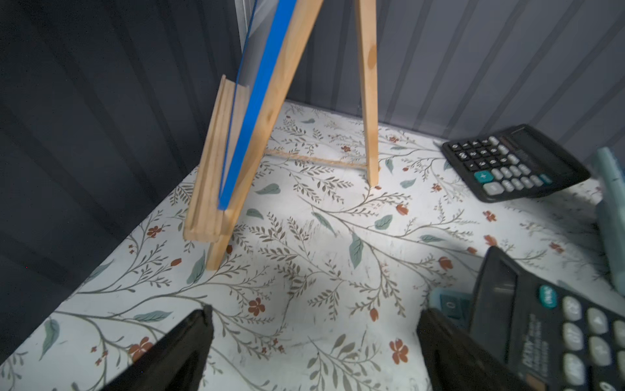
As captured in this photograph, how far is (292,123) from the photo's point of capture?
384mm

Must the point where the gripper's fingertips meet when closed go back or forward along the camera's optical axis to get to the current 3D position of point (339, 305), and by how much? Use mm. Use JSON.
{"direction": "forward", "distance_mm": 109}

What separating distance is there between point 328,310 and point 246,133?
0.162 m

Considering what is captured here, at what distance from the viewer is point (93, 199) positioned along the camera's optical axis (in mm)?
219

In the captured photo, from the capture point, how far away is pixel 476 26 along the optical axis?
0.322m

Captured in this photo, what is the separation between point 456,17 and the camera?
0.320 m

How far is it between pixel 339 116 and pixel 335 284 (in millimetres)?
292

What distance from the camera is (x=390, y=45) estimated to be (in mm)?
368

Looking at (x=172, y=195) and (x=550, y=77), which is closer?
(x=172, y=195)

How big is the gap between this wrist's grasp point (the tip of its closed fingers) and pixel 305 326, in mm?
112

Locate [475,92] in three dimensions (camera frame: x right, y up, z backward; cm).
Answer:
(27.7, 16.4, -37.2)

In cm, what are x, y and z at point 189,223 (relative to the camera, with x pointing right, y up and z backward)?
(-7.9, -1.7, -14.2)

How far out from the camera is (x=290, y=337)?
0.608 feet

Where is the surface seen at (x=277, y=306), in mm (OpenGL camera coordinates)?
(-32, -94, -200)

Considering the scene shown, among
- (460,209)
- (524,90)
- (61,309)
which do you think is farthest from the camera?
(524,90)

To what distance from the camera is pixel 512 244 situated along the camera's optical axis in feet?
0.856

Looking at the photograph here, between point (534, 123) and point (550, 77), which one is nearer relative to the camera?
point (550, 77)

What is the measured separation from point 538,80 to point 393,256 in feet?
1.154

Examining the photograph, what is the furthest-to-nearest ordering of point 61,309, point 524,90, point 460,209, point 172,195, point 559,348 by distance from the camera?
point 524,90
point 460,209
point 172,195
point 61,309
point 559,348

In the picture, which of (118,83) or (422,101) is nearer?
(118,83)

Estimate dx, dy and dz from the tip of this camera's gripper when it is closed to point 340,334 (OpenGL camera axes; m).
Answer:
(0.024, -0.062, -0.095)

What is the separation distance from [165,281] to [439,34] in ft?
1.556

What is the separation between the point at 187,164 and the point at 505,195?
0.437 metres

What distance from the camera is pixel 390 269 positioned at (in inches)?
9.05

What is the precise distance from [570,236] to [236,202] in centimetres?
39.8

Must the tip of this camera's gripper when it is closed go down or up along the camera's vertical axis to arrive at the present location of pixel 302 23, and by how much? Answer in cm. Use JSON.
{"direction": "up", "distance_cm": 12.5}

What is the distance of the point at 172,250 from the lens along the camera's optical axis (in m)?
0.224
